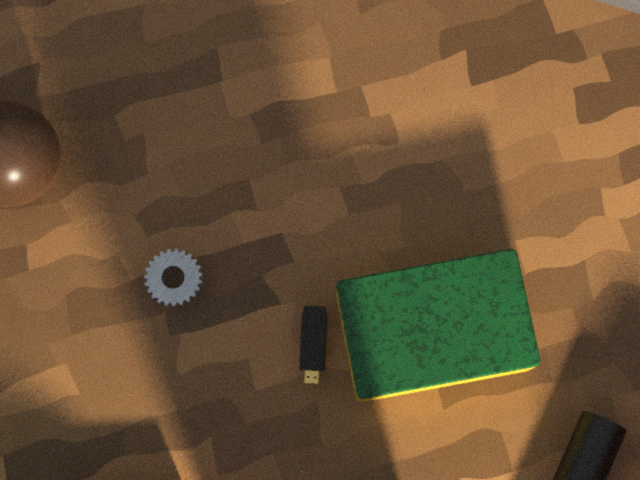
Looking through the camera, the sponge near <437, 325> is about 630mm away.
The distance between the lens and the gear near <167, 265> is 660mm.
The photo places the plug near <313, 343> at a depth of 654mm.
The segment joining the gear near <167, 265> and the plug near <313, 343> has a length of 88mm.
The depth of the point at <547, 250> is 671mm.
